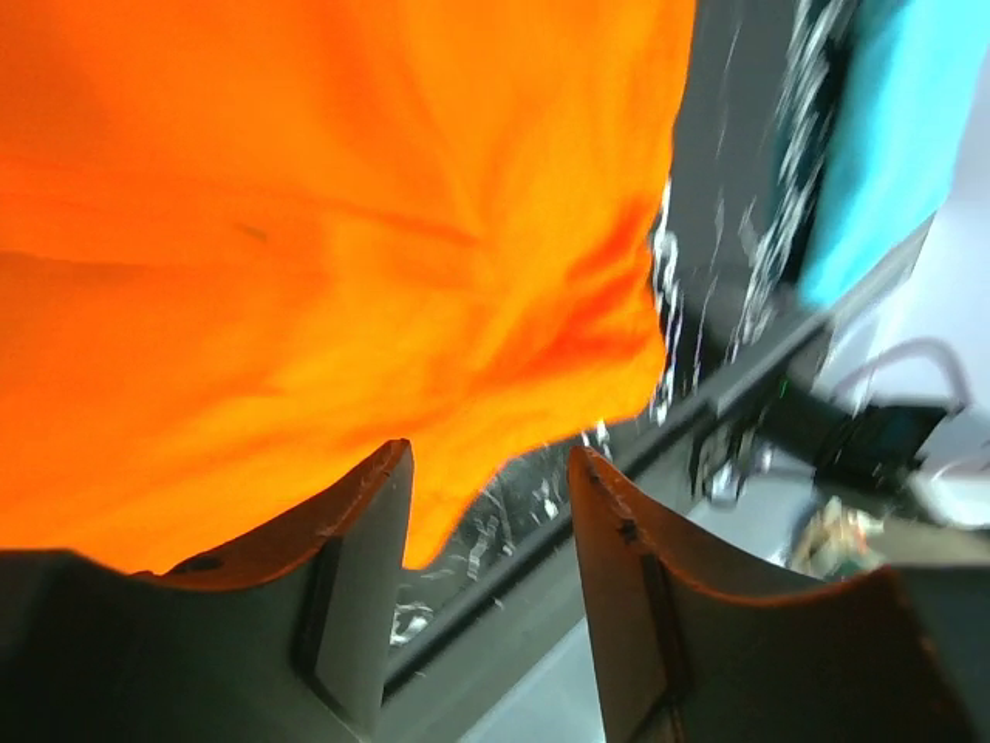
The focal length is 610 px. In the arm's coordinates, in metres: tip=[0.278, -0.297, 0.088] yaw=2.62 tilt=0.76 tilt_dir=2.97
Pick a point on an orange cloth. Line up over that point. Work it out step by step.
Orange cloth: pixel (311, 231)
Spot straight below the gripper: (327, 325)
Error right in the picture ≈ 0.001 m
Error up in the picture ≈ 0.032 m
Picture right, in the arm's axes = (cos(yaw), sin(yaw)) = (cos(2.62), sin(2.62)) = (-0.867, 0.498)
Picture up, in the arm's axes = (-sin(yaw), cos(yaw)) = (-0.498, -0.867)
Move = error right × picture right + error up × picture up = 0.001 × (-0.867, 0.498) + 0.032 × (-0.498, -0.867) = (-0.017, -0.027) m
Target = tip + move = (0.278, -0.297) + (-0.017, -0.027) = (0.261, -0.324) m
Distance to move = √((-0.017)² + (-0.027)²) = 0.032 m
Lined up already (within 0.02 m)? 0.032 ≥ 0.02, so no
